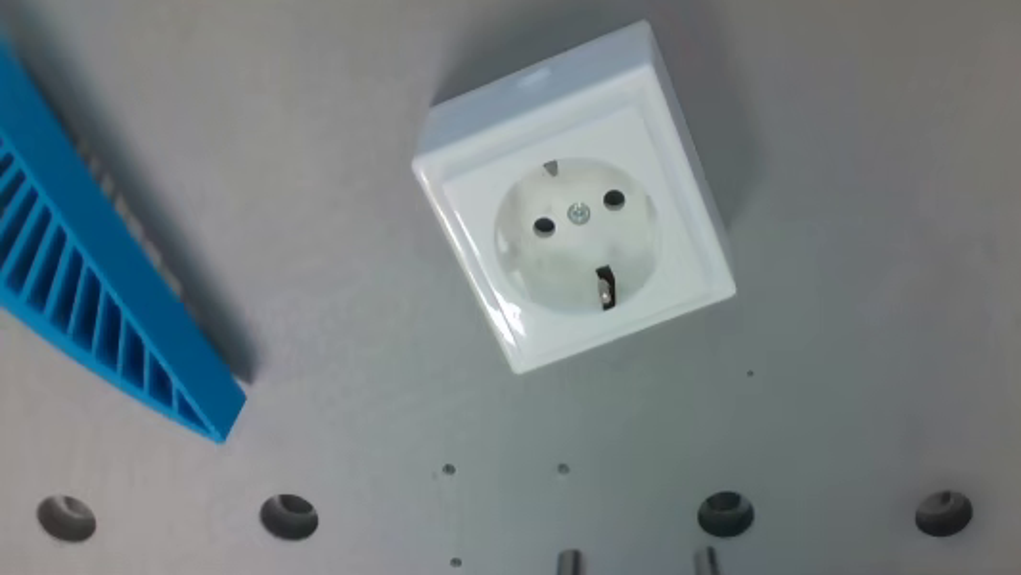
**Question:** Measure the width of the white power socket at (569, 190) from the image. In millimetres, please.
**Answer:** 60 millimetres

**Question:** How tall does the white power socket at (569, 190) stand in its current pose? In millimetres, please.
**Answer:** 52 millimetres

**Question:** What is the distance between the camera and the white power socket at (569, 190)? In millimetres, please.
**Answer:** 289 millimetres

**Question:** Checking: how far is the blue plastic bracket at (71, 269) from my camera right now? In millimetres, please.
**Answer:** 312 millimetres

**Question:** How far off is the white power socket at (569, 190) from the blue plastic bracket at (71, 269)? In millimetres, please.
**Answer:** 133 millimetres

